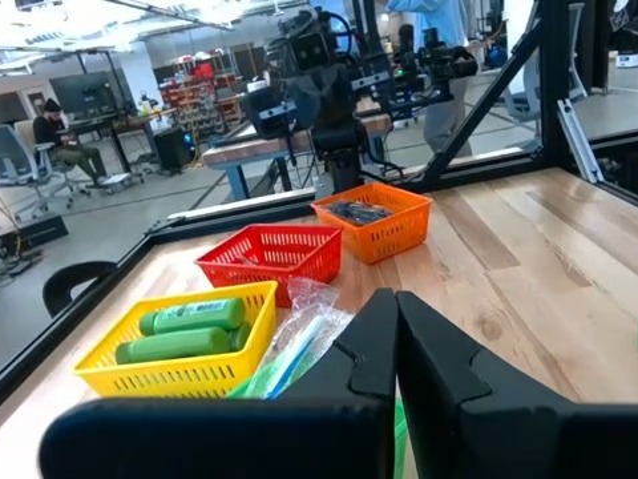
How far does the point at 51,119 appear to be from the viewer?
422.4cm

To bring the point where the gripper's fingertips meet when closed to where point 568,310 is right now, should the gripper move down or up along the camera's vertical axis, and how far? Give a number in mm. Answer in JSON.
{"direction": "down", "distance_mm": 43}

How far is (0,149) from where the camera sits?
156.53 inches

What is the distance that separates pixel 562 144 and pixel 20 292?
3346mm

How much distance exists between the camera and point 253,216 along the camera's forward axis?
76.5 centimetres

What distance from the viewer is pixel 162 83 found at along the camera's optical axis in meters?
4.393

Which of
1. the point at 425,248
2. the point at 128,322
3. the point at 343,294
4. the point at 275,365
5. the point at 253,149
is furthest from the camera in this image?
the point at 253,149

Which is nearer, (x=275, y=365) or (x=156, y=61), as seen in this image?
(x=275, y=365)

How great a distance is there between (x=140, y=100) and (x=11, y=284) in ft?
6.998

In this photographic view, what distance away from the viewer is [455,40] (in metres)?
1.746

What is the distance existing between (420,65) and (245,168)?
97.1 cm

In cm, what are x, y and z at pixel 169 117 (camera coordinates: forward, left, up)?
(441.6, 147.3, 120.7)

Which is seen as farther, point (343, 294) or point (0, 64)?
point (0, 64)

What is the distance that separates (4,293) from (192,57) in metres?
2.601

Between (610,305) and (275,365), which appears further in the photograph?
(610,305)

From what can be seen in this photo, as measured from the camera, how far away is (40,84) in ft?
14.008

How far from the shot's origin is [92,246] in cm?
327.1

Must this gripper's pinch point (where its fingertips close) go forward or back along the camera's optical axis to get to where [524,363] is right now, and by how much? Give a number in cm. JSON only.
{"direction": "forward", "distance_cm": 20.9}

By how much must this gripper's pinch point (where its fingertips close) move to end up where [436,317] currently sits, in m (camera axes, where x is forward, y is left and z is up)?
(-0.023, -0.004, 0.004)

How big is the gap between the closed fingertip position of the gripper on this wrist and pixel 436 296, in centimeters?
34.4

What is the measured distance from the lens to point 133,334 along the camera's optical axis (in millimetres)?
422

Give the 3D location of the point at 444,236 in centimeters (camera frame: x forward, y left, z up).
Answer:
(55.7, -16.6, 0.4)

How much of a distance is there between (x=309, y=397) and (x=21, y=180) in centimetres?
490.0

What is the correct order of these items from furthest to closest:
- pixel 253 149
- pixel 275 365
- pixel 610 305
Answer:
pixel 253 149 → pixel 610 305 → pixel 275 365

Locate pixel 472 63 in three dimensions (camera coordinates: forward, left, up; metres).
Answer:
(1.499, -0.550, 0.630)

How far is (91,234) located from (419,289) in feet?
12.043

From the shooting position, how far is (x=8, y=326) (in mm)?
2517
